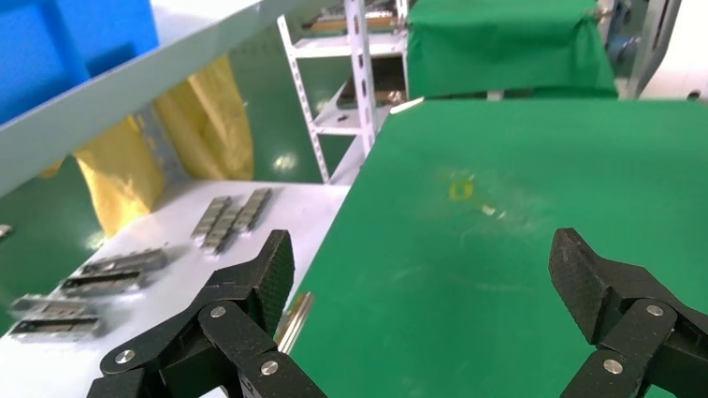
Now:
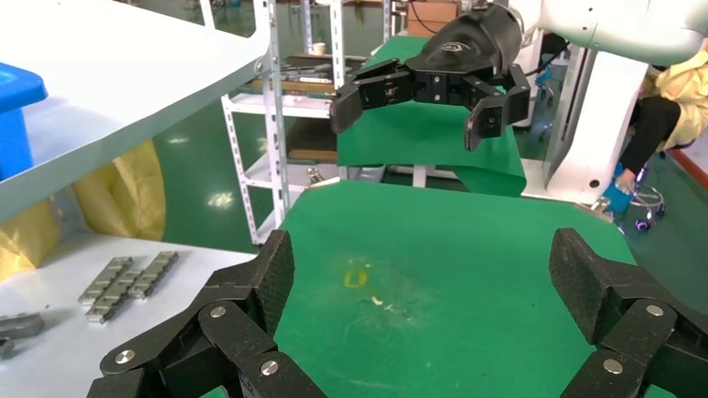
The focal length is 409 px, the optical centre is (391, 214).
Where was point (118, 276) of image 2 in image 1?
[221, 213]
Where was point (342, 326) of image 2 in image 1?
[456, 235]
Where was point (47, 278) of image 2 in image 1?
[160, 220]
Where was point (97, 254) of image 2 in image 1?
[199, 196]
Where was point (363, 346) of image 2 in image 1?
[482, 253]
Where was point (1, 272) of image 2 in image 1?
[122, 218]
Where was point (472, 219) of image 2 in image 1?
[577, 125]
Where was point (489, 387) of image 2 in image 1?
hidden
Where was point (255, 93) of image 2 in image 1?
[317, 36]
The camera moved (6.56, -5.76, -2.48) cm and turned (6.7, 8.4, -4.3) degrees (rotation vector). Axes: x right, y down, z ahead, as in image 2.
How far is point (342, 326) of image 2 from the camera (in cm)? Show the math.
Match in image 1: (456, 235)
Lens distortion: small
With the camera's turn undone = (456, 235) rotated by (-6.7, -8.4, 4.3) degrees = (392, 286)
Disparity in x = 392 − 342 = 50 px
Pixels from centre = 392 − 391 = 1 px
Depth = (focal length × move right − pixels from centre × move ahead) / disparity = (409 × 6.56 − 1 × (-2.48)) / 50 = (2683.04 − (-2.48)) / 50 = 2685.52 / 50 = 53.7 cm
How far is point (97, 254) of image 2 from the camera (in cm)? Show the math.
Match in image 1: (199, 196)
Lens distortion: small
With the camera's turn undone = (199, 196) rotated by (-6.7, -8.4, 4.3) degrees = (120, 226)
Disparity in y = 226 − 254 = -28 px
Pixels from centre = 226 − 214 = 12 px
Depth = (focal length × move down − pixels from centre × move ahead) / disparity = (409 × (-5.76) − 12 × (-2.48)) / (-28) = (-2355.84 − (-29.76)) / (-28) = -2326.08 / (-28) = 83.1 cm
